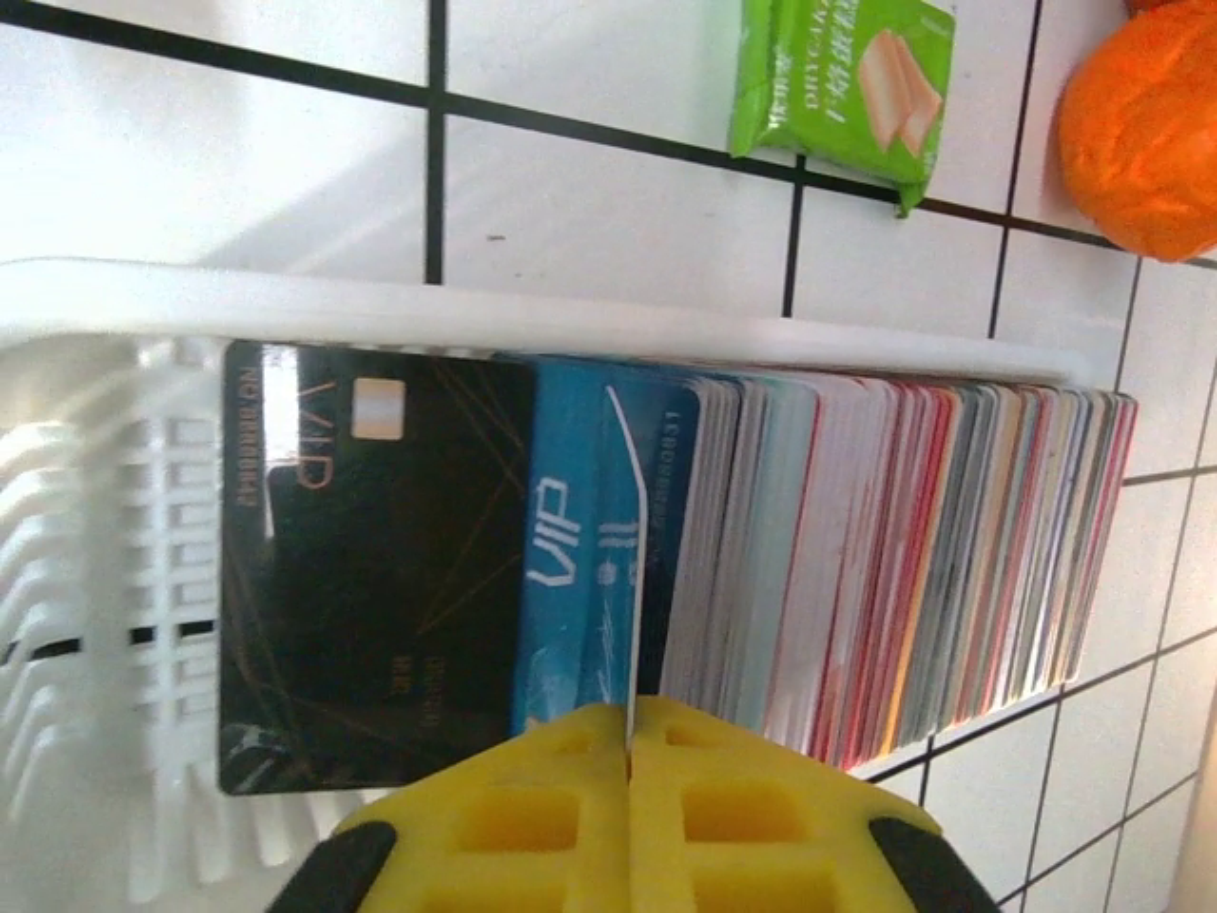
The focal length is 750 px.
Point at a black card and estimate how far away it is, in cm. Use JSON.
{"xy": [377, 465], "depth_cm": 13.0}
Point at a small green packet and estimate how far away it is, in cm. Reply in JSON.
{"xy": [843, 77], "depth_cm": 17.9}
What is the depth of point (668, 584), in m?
0.118
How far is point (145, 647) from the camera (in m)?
0.131
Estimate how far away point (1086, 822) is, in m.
0.386
